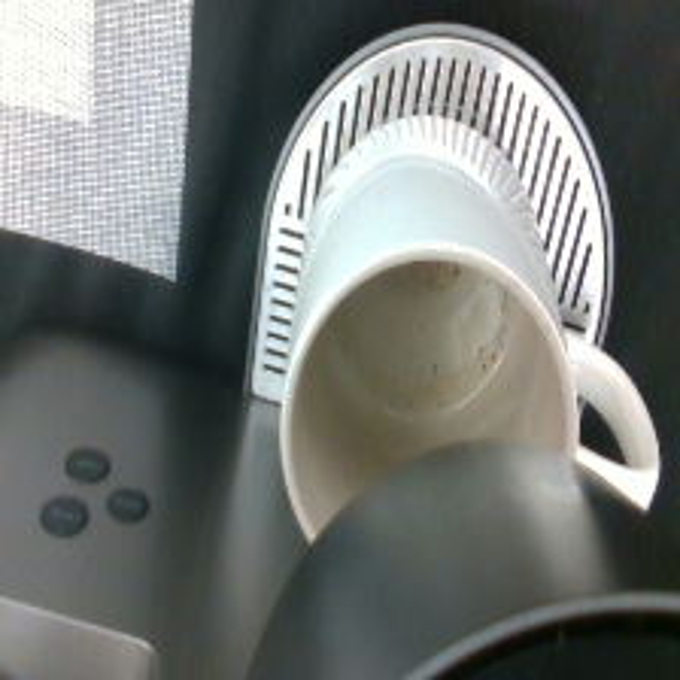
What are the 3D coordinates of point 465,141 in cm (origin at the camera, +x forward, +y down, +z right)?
(28.7, -5.1, 4.4)

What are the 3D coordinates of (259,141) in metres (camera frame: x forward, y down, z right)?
(0.328, -0.059, -0.040)

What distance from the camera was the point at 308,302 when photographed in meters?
0.248

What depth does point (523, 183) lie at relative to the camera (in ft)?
0.993

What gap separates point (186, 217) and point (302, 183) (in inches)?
2.49

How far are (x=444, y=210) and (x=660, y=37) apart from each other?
0.414 ft

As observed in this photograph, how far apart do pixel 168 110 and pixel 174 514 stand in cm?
12.0

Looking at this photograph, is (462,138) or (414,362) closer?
(462,138)

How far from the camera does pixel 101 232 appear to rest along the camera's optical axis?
34.6cm

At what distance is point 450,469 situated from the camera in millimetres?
134

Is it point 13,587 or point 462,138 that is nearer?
point 13,587

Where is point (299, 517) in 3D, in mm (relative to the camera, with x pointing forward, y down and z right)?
(254, 40, -18)

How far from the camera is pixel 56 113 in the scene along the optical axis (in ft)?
1.089

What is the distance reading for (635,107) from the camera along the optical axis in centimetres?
31.5

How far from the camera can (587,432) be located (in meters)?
0.345

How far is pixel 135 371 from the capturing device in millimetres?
340

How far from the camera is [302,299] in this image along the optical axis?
0.859 ft

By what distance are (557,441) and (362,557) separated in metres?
0.139

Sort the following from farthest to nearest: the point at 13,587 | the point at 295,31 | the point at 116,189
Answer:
the point at 116,189, the point at 295,31, the point at 13,587

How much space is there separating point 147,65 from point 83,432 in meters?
0.107

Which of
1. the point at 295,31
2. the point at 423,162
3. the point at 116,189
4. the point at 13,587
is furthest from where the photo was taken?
the point at 116,189

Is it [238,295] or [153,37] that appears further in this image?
[238,295]

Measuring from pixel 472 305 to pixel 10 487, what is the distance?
186 millimetres
